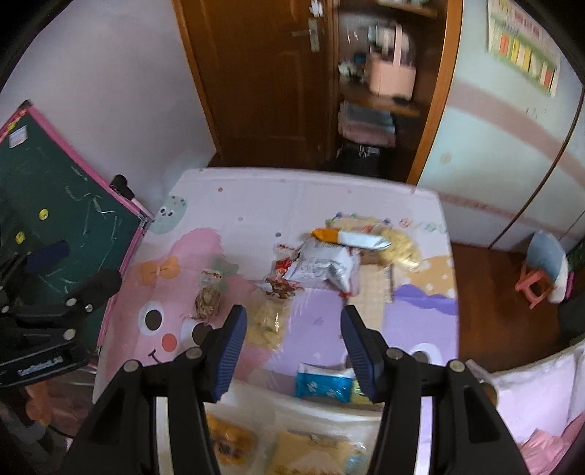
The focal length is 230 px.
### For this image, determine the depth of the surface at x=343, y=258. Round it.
29 centimeters

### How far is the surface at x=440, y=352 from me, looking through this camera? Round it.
27 centimeters

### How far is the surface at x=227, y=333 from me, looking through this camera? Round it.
10 centimeters

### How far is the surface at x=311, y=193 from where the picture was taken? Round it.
45 centimeters

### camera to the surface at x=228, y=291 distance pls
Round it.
36 centimeters

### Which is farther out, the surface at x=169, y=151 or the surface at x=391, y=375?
the surface at x=169, y=151

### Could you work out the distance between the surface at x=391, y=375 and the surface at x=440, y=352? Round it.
30 centimeters

